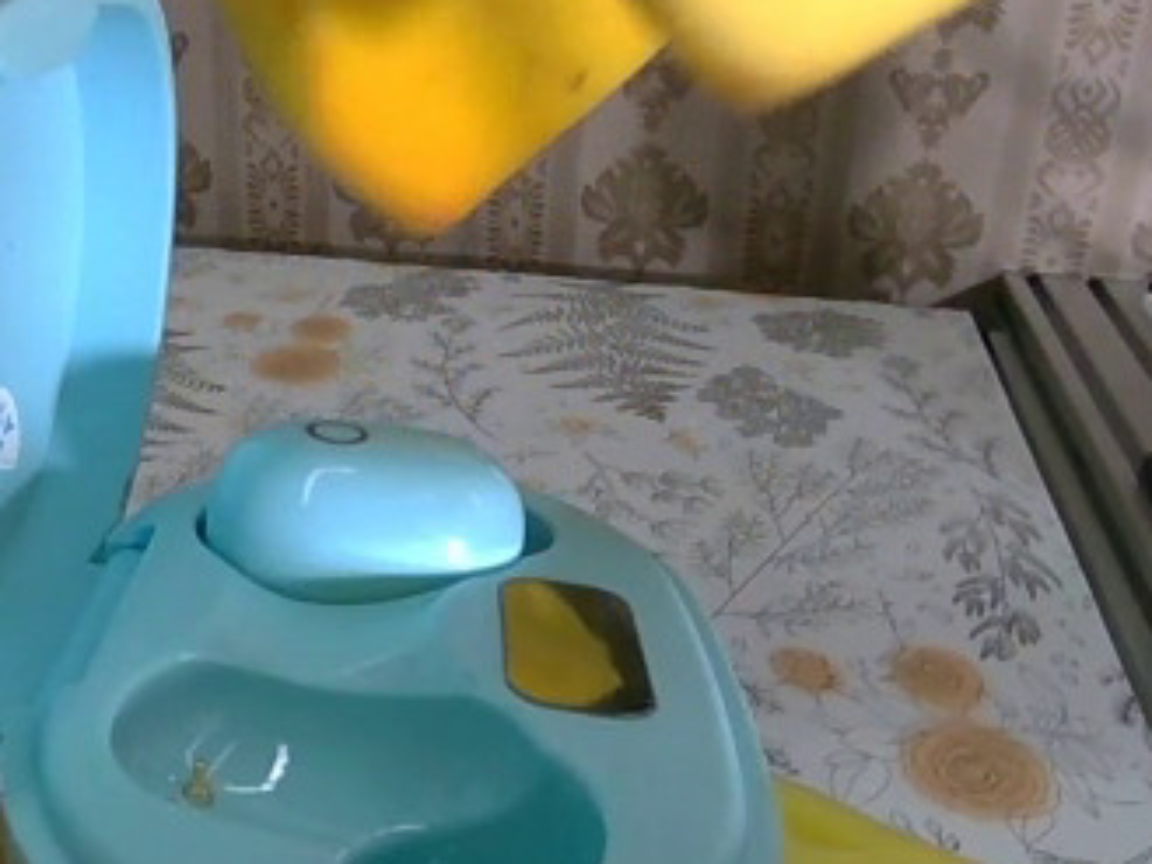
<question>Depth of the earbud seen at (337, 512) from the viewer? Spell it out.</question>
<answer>Eight centimetres</answer>
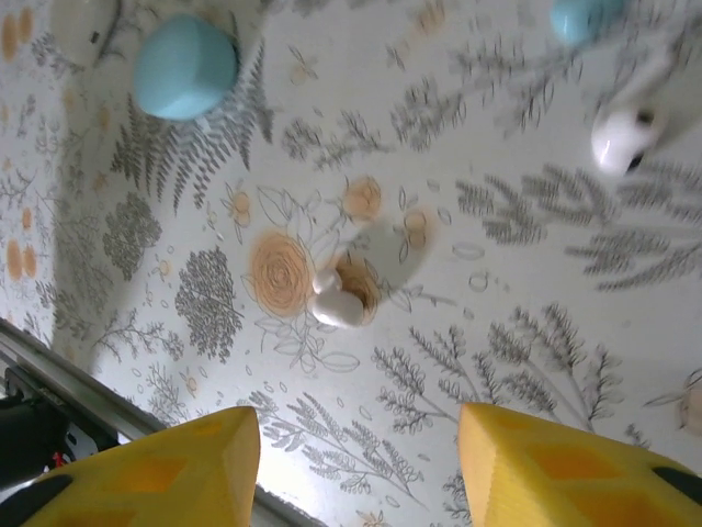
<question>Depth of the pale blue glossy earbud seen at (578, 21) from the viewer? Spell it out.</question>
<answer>Twelve centimetres</answer>
